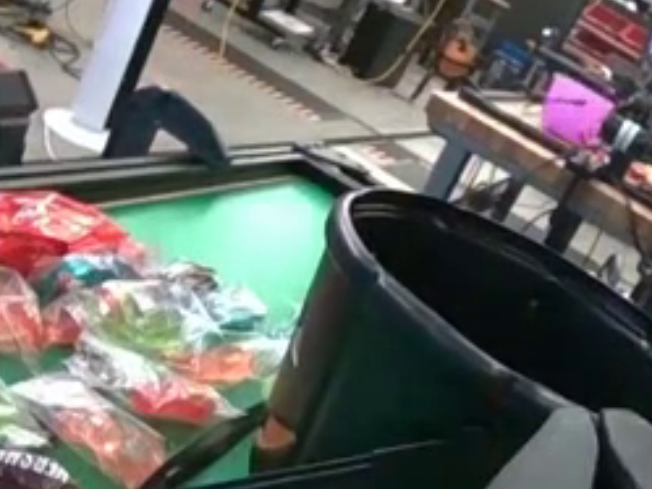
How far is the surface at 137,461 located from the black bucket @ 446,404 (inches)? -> around 6.6in
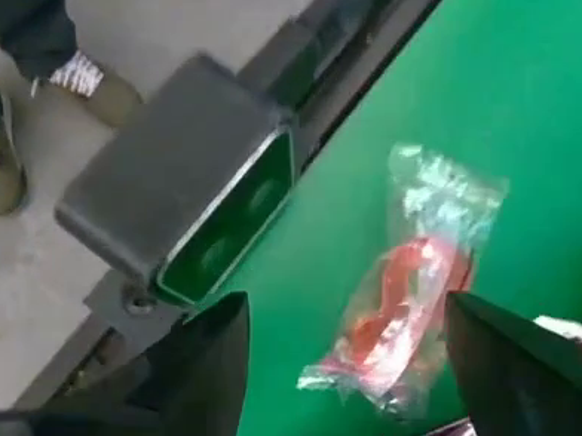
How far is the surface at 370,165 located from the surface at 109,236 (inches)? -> around 3.4in
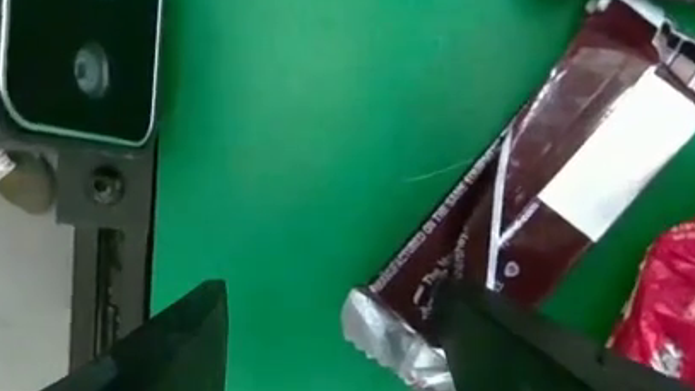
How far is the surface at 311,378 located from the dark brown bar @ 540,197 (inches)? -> around 2.4in
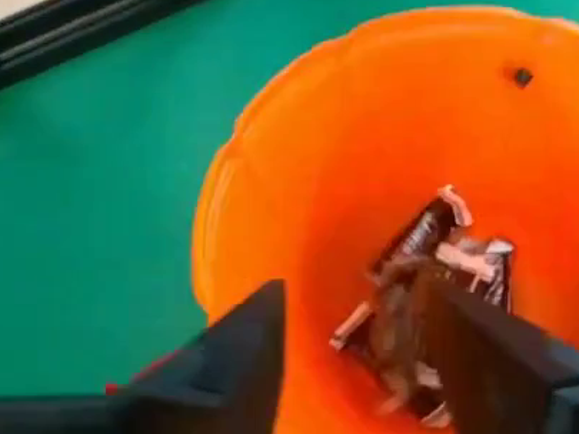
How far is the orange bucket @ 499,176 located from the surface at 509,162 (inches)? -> around 0.5in
